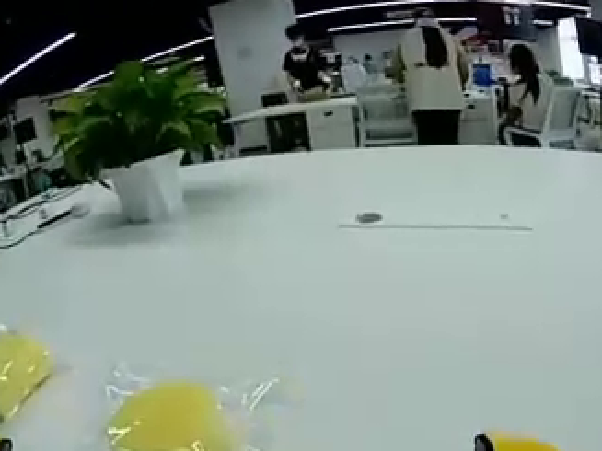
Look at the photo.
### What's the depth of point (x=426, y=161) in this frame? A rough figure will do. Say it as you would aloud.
ninety-one centimetres

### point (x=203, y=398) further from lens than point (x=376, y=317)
no

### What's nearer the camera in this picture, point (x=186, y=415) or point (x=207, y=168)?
point (x=186, y=415)

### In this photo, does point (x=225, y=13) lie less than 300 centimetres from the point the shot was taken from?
no

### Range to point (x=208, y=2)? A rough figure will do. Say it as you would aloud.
four hundred ninety-four centimetres

